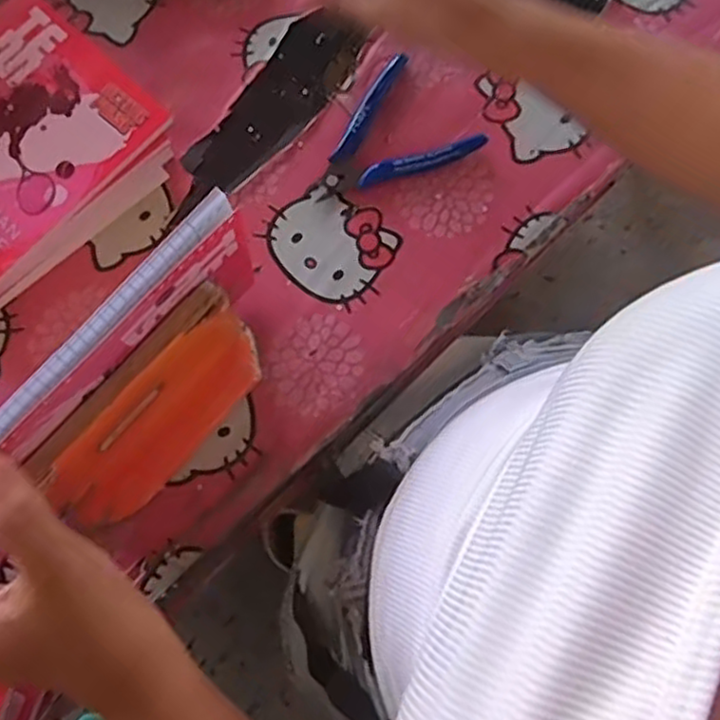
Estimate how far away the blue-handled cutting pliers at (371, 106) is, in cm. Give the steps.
Opposite edges: (310, 195), (487, 138)
Physical size across the view ≈ 12.7 cm
Size in the image = sqrt((487 - 310)^2 + (195 - 138)^2) = 186 px
Focal length ≈ 700 px
Distance from the camera = focal length * physical size / size in the image = 700 * 12.7 / 186 = 47.8 cm
